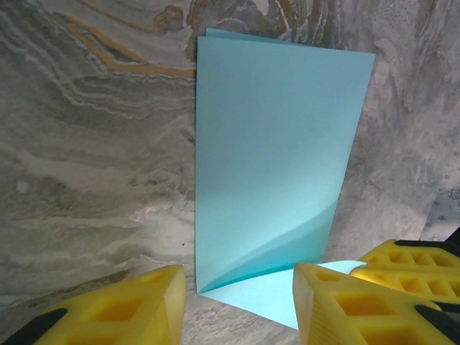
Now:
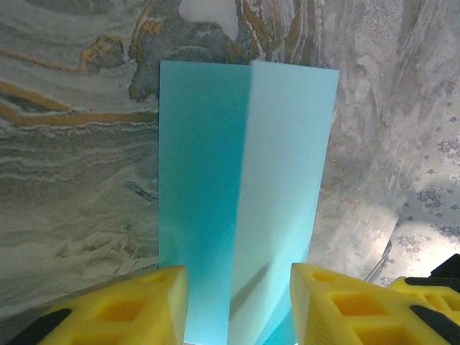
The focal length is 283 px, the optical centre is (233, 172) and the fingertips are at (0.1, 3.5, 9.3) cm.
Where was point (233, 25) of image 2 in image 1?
[265, 3]
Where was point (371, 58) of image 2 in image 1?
[390, 41]
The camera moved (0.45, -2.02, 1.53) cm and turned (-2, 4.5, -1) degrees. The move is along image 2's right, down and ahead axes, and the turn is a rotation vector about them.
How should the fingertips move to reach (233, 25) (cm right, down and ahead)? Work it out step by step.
Match in image 1: (265, 3)
Lens distortion: small
Without the rotation = (265, 3) rotated by (2, -4.5, 1) degrees = (246, -9)
Parallax in y = -9 − 25 = -34 px
Pixels from centre = -9 − 172 = -181 px
Depth = (focal length × move down − pixels from centre × move ahead) / parallax = (283 × (-2.02) − (-181) × 1.53) / (-34) = (-571.66 − (-276.93)) / (-34) = -294.73 / (-34) = 8.7 cm
Right of the camera = (x − centre x) × depth / focal length = (233 − 233) × 8.7 / 283 = 0.0 cm
Down from the camera = (y − centre y) × depth / focal length = (25 − 172) × 8.7 / 283 = -4.5 cm
Offset = (right, down, depth) − fingertips = (0.0, -4.5, 8.7) − (0.1, 3.5, 9.3) = (-0.1, -8.0, -0.6) cm
Would the fingertips close on that exact spot? no
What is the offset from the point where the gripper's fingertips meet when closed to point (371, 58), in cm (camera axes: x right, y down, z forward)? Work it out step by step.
Match in image 1: (390, 41)
Lens distortion: small
Without the rotation = (390, 41) rotated by (2, -4.5, 1) degrees = (367, 37)
Parallax in y = 37 − 58 = -21 px
Pixels from centre = 37 − 172 = -135 px
Depth = (focal length × move down − pixels from centre × move ahead) / parallax = (283 × (-2.02) − (-135) × 1.53) / (-21) = (-571.66 − (-206.55)) / (-21) = -365.11 / (-21) = 17.4 cm
Right of the camera = (x − centre x) × depth / focal length = (371 − 233) × 17.4 / 283 = 8.5 cm
Down from the camera = (y − centre y) × depth / focal length = (58 − 172) × 17.4 / 283 = -7.0 cm
Offset = (right, down, depth) − fingertips = (8.5, -7.0, 17.4) − (0.1, 3.5, 9.3) = (8.4, -10.5, 8.1) cm
Would the fingertips close on that exact spot? no
